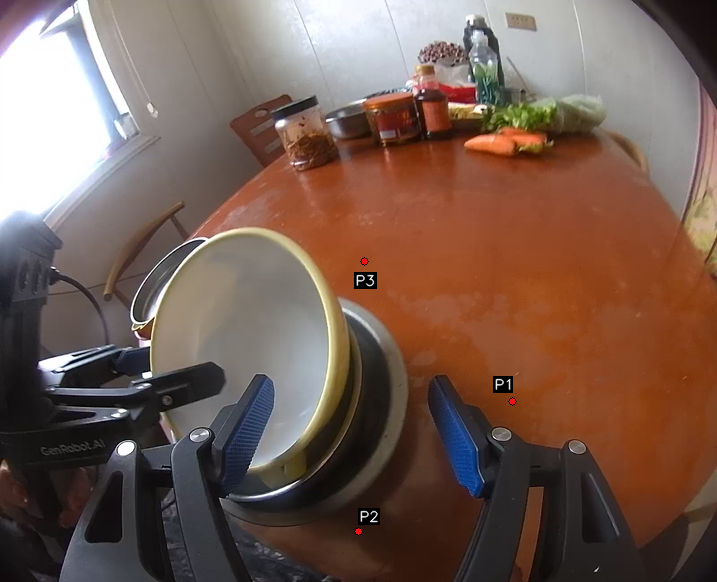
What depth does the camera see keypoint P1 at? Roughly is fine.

I'd say 0.14 m.

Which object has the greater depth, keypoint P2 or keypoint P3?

Keypoint P3 is further away.

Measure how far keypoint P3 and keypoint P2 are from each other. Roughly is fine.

It comes to 0.22 m.

